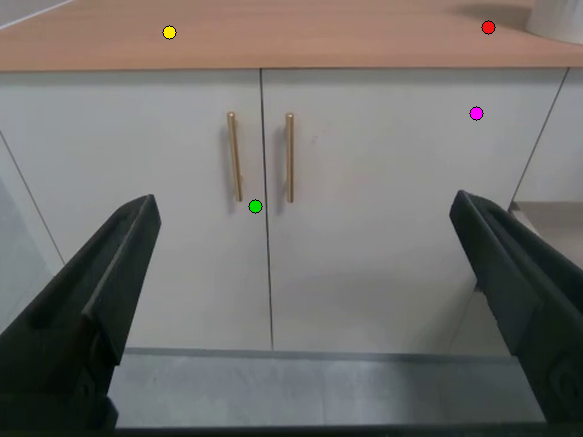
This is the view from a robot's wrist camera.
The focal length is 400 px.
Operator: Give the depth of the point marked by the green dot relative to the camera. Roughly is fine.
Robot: approx. 26 inches
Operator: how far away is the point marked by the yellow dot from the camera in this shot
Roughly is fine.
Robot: approx. 24 inches
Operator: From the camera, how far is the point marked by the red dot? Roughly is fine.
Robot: approx. 25 inches
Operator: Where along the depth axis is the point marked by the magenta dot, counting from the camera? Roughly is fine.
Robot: approx. 22 inches
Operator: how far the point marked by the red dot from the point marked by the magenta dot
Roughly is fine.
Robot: approx. 7 inches
